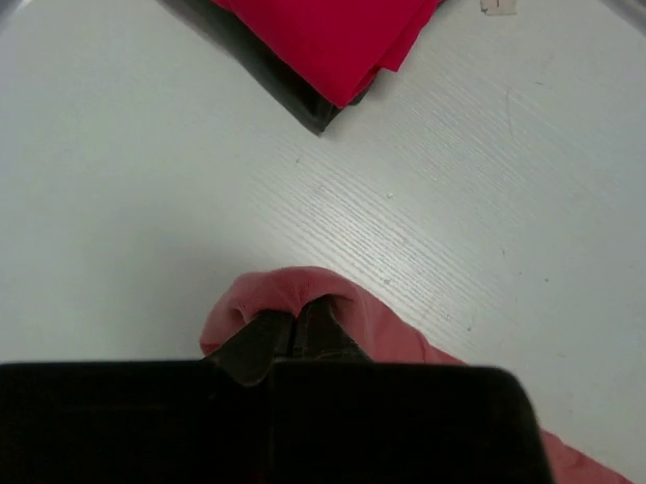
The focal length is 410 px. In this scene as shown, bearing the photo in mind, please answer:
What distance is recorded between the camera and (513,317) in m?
0.292

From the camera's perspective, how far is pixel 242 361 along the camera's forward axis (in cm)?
7.9

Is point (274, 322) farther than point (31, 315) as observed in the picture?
No

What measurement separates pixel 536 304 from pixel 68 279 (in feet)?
1.091

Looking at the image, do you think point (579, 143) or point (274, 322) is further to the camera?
point (579, 143)

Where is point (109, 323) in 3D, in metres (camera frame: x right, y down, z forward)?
(-0.148, 0.057, 0.278)

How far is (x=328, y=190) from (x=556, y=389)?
0.217 meters

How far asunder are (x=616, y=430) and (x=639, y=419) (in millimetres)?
19

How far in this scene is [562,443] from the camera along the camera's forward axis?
28.6 cm

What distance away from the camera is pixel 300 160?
0.293m

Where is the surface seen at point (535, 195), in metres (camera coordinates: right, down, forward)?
(0.156, -0.034, 0.300)

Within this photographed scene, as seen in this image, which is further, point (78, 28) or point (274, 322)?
point (78, 28)

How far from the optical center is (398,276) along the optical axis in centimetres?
29.0

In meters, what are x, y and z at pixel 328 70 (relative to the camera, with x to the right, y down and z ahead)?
(0.003, -0.102, 0.244)

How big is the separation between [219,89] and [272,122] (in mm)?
45

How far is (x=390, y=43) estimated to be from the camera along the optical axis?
242 millimetres

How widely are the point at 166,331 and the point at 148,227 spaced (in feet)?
0.241

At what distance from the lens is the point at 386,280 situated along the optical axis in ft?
0.950

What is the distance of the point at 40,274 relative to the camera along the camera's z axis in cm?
27.8

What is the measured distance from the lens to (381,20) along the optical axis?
0.238 meters

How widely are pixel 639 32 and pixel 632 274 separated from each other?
185 millimetres
